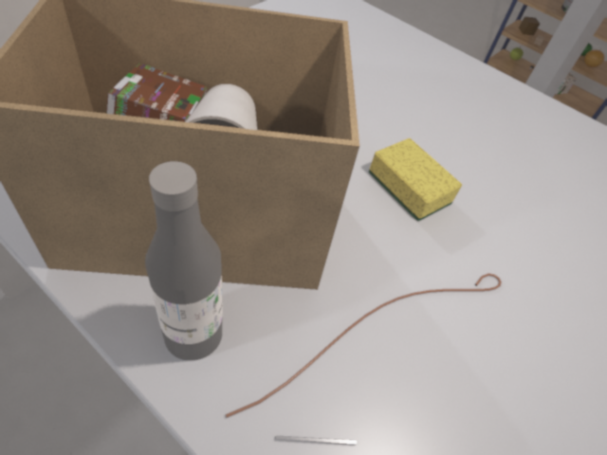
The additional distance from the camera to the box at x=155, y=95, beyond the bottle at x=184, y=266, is 4.0 inches.
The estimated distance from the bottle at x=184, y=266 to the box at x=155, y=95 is 7.7 inches.
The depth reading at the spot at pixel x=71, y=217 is 17.1 inches.
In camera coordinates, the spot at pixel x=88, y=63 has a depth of 20.6 inches.
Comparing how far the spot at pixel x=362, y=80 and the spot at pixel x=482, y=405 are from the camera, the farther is the spot at pixel x=362, y=80.
